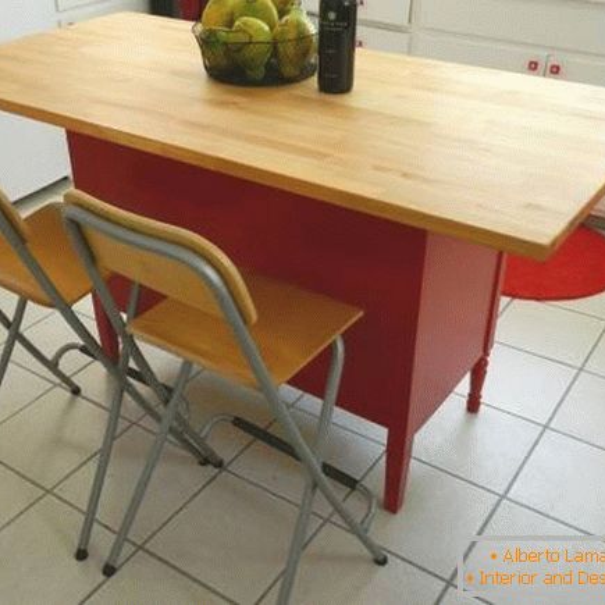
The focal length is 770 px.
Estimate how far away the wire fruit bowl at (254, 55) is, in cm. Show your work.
Opposite edges: (200, 53), (317, 62)
Real span: about 24.4 cm
Span in the image = sqrt((317 - 200)^2 + (62 - 53)^2) = 117 px
Distance from the camera = focal length * real span / span in the image = 770 * 24.4 / 117 = 160.6 cm
